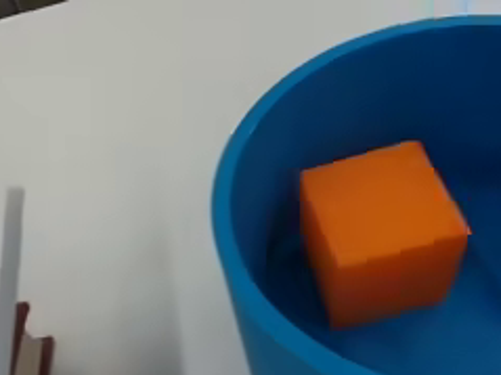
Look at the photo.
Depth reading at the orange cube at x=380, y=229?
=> 250 millimeters
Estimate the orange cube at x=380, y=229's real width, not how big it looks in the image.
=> 66 millimeters
